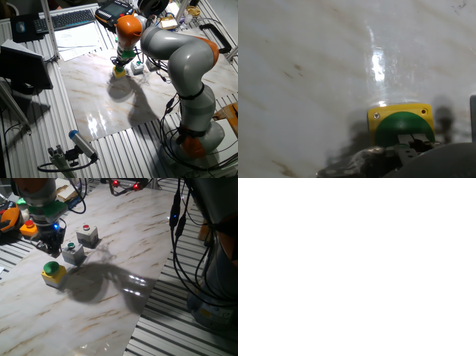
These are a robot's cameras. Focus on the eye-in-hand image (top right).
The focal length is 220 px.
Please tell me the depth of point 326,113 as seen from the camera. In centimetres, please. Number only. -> 31.2
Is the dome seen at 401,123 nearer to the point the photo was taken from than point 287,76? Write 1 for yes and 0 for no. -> 1
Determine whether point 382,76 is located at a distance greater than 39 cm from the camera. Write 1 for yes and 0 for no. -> 0
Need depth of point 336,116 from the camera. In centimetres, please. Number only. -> 31.1
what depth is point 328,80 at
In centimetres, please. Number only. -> 31.3
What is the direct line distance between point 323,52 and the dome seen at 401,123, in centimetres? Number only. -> 15.6
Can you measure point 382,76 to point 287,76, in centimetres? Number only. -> 13.0
